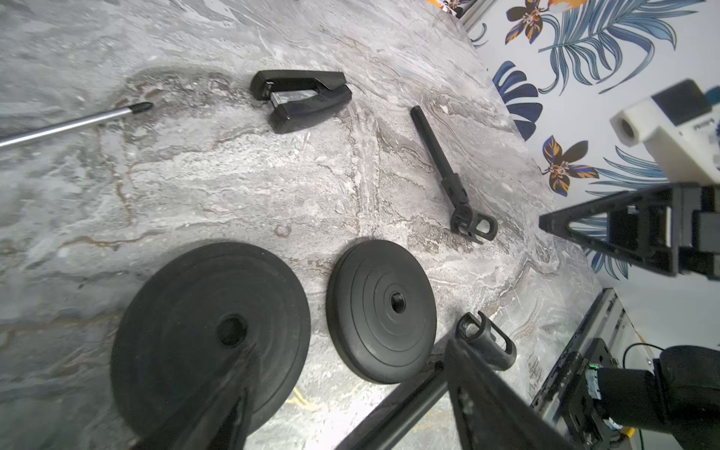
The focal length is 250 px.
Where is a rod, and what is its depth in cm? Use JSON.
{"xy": [416, 113], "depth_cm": 36.2}
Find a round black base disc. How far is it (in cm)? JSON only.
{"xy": [226, 297], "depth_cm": 15.6}
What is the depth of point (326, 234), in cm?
23.0
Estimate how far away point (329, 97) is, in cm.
25.6
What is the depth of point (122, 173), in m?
0.166
